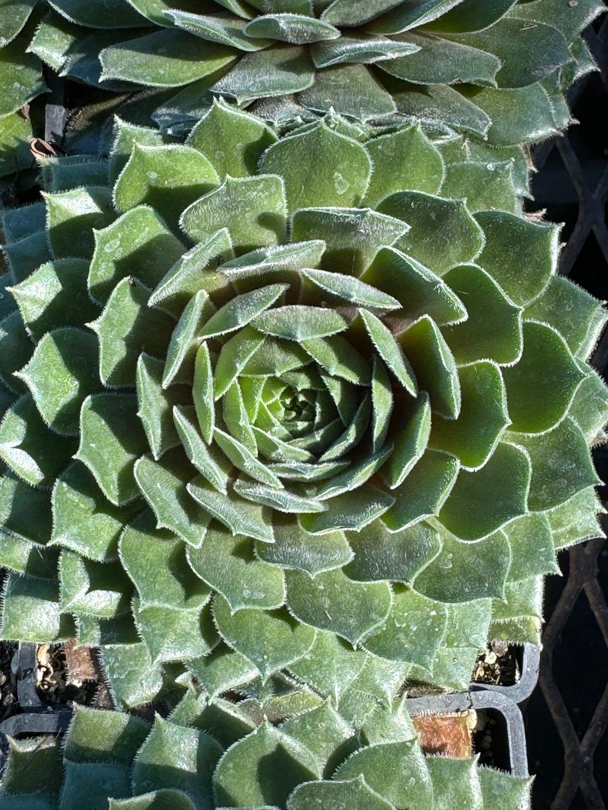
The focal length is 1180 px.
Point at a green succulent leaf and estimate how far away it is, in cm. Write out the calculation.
Pixel: (164, 59)
Edge pixels: (100, 61), (235, 56)
Apparent size = √((235 − 100)² + (61 − 56)²) = 135 px
Real size ≈ 2.4 cm
Depth = focal length × real size ÷ apparent size = 1180 × 2.4 ÷ 135 = 21.0 cm
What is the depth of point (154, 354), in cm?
18.4
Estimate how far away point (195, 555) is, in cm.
18.4
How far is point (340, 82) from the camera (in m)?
0.206
